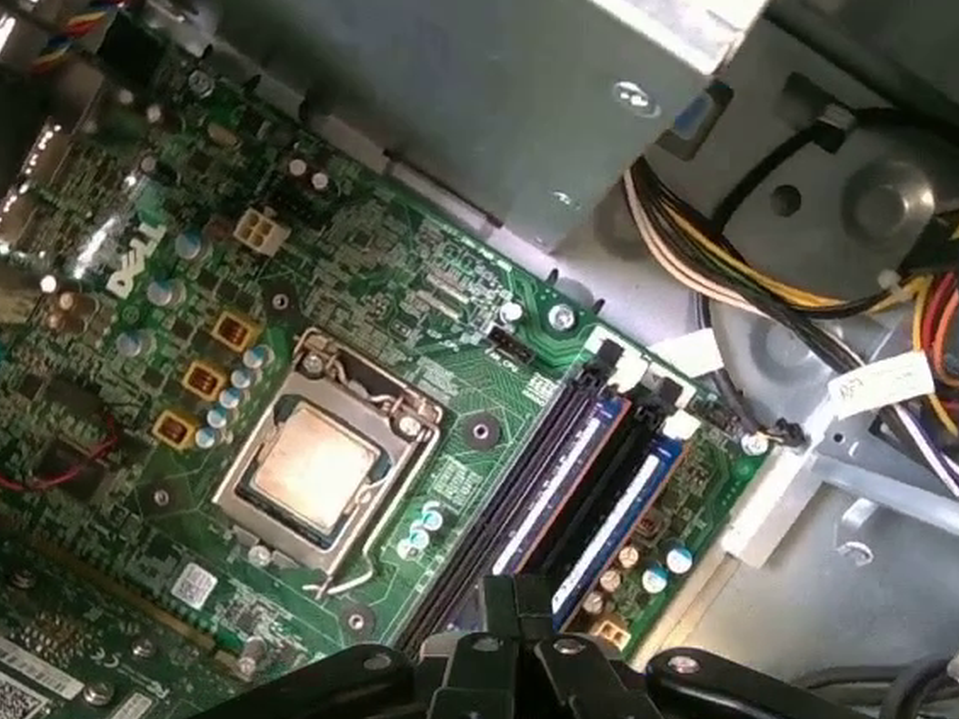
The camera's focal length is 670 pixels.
To fit around the shiny square chip, the fingers should spread 3.0 cm.
Judging by eye, the green board is 21.5 cm from the camera.
